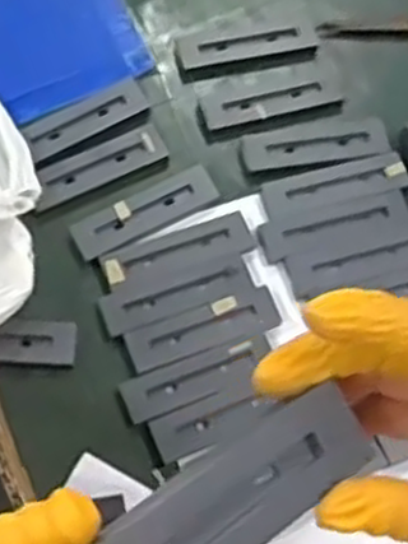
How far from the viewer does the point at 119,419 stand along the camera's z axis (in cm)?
63.0

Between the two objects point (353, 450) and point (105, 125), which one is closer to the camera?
point (353, 450)

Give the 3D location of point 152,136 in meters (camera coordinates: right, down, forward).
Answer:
(-0.039, -0.101, 0.699)

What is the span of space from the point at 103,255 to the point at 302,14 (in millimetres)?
258

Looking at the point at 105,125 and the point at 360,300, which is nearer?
the point at 360,300

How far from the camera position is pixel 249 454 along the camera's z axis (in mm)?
289

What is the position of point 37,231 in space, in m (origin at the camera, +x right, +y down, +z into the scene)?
(-0.120, -0.030, 0.667)

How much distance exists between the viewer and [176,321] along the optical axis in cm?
65.2

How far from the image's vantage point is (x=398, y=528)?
11.12 inches

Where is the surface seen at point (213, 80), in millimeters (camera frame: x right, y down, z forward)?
(7, -146, 717)

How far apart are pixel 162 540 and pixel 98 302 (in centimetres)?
38.6

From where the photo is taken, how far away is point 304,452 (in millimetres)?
293

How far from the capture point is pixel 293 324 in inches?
25.99

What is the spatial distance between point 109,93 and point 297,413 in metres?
0.465

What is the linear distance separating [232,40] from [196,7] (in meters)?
0.039

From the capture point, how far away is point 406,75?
28.71 inches

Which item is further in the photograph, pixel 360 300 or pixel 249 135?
pixel 249 135

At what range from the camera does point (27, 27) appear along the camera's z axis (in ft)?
2.388

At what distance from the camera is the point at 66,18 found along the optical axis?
2.420ft

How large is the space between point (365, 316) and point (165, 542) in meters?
0.088

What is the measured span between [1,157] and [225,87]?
7.04 inches
